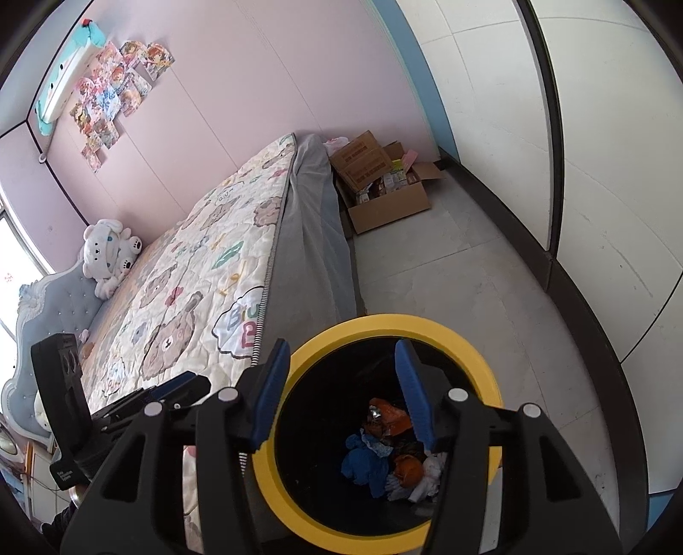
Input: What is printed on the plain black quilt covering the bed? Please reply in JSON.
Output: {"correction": "The quilt is not plain black; it is cream-coloured with a colourful pattern.", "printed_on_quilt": "cartoon bears and other colourful designs"}
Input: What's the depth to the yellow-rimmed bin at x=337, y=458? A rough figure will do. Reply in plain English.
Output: That's 14in.
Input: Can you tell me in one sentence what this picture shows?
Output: A gripper is held over a black bin with a yellow rim containing some trash, in a bedroom with a bed under a cartoon-patterned quilt, a white teddy bear, pictures on a pink wall and an open cardboard box on the floor.
